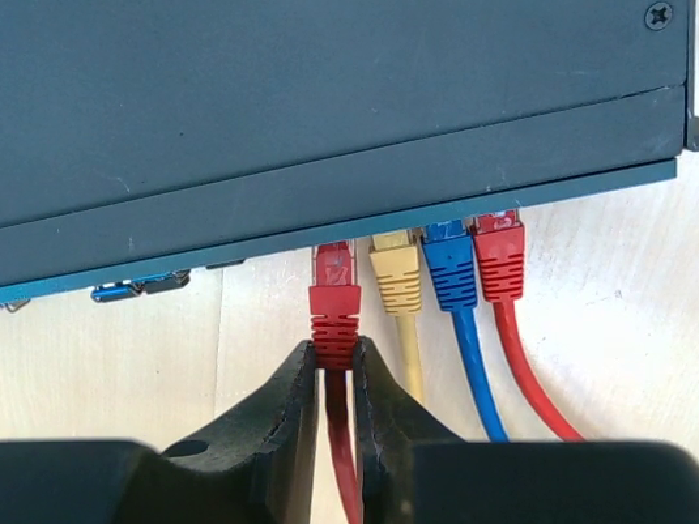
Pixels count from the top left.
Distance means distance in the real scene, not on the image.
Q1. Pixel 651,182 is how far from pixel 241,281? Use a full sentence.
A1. The vector from pixel 241,281 to pixel 651,182 has a length of 12.7cm.

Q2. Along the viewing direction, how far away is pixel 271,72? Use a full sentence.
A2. Relative to the camera, pixel 271,72 sits at a depth of 11.9cm.

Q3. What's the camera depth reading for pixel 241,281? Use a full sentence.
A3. From where the picture was taken, pixel 241,281 is about 18.1cm away.

